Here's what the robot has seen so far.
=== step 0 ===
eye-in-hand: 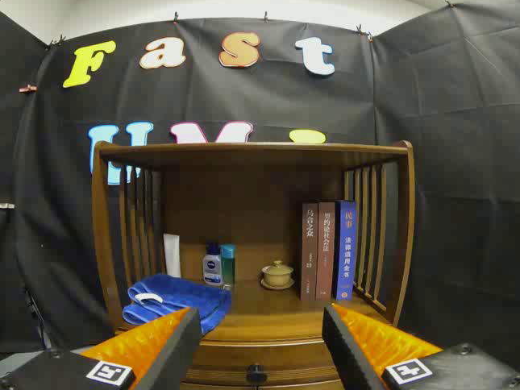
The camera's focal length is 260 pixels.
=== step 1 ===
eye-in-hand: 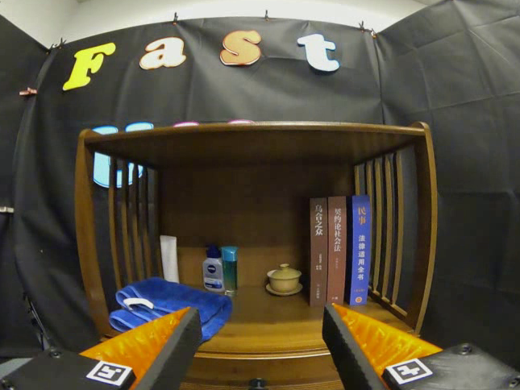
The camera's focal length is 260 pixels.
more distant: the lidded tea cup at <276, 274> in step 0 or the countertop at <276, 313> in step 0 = the lidded tea cup
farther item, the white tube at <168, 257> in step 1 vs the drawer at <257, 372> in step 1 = the white tube
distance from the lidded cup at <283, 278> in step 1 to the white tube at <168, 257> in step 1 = 28.5 cm
